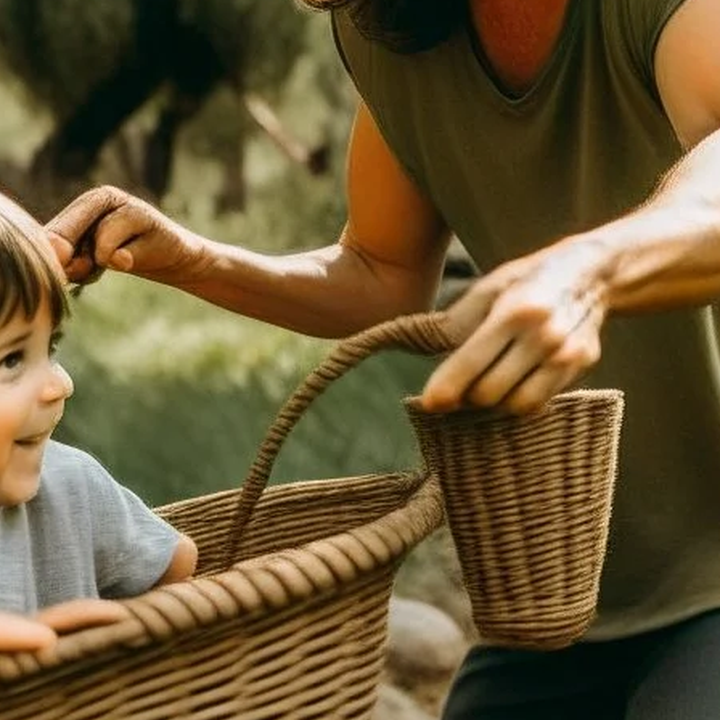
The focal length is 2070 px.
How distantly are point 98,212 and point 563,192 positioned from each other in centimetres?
49

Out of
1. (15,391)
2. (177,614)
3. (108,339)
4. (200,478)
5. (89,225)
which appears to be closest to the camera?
(177,614)

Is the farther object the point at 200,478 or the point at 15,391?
the point at 200,478

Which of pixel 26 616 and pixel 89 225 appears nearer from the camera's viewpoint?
pixel 26 616

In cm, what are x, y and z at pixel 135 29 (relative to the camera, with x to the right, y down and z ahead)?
(-87, -128, 796)

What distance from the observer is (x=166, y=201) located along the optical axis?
8655mm

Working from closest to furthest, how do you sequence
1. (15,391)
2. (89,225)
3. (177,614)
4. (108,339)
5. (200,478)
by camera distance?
1. (177,614)
2. (15,391)
3. (89,225)
4. (200,478)
5. (108,339)

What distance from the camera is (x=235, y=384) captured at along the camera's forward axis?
614cm

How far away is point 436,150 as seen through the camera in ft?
7.60

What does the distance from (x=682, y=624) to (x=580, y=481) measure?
382 millimetres

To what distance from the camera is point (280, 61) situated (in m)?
8.22

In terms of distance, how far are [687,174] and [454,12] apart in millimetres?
580

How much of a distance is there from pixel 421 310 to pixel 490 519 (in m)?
0.75

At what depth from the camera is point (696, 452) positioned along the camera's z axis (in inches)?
84.8

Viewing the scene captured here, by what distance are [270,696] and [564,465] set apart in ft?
1.24

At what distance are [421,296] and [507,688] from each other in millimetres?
488

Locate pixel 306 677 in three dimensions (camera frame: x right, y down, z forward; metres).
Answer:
(-0.04, 0.24, 1.59)

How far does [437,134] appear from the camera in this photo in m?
2.30

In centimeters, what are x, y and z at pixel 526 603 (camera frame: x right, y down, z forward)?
(15, 22, 188)

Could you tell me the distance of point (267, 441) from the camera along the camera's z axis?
1.91 metres

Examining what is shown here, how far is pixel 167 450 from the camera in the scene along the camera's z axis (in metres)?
5.38

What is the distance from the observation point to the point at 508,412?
161cm

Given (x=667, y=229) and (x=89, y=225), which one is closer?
(x=667, y=229)
